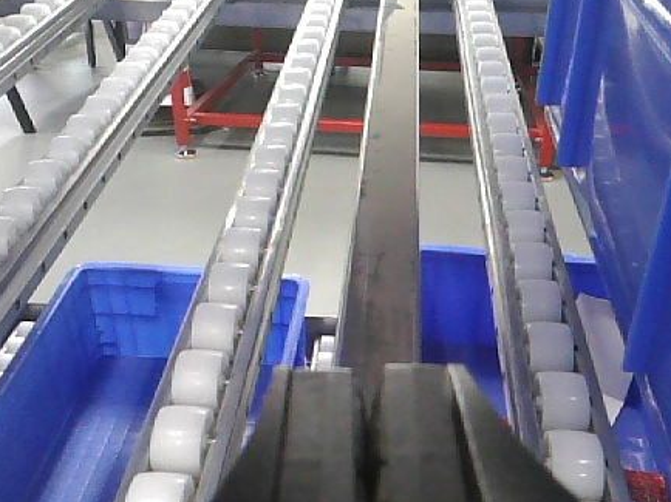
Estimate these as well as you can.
Prompt: What's the distance from my viewpoint to the dark rail located at <390, 175>? Use a full sentence.
Response: The dark rail located at <390, 175> sits 0.549 m from the camera.

Prompt: Tell me the distance between the point at <541, 444> and the point at <410, 488>. Use a full sentence.
Response: The point at <541, 444> and the point at <410, 488> are 0.280 m apart.

Prompt: What margin of depth does the blue crate located at <68, 407> have over the point at <650, 25>? Use a full sentence.
Response: The distance from the camera to the blue crate located at <68, 407> exceeds that to the point at <650, 25> by 0.838 m.

Prompt: Looking at this photo, is the point at <13, 190> farther from the camera than the point at <609, 85>? (yes/no)
Response: yes

Prompt: Distance from the blue crate located at <68, 407> to the point at <650, 25>? Use a full sentence.
Response: The vector from the point at <650, 25> to the blue crate located at <68, 407> has a length of 1.037 m.

Prompt: The point at <541, 444>: more than 0.5 m from the lens or not? (yes/no)
Response: no

Prompt: How far away does the point at <574, 482> sit from the point where this was shot? Use a full sentence.
Response: The estimated depth of the point at <574, 482> from the camera is 0.322 m.

Prompt: please estimate depth for the point at <628, 210>
Use a full sentence.
Response: Along the camera's viewing axis, the point at <628, 210> is 0.427 m out.

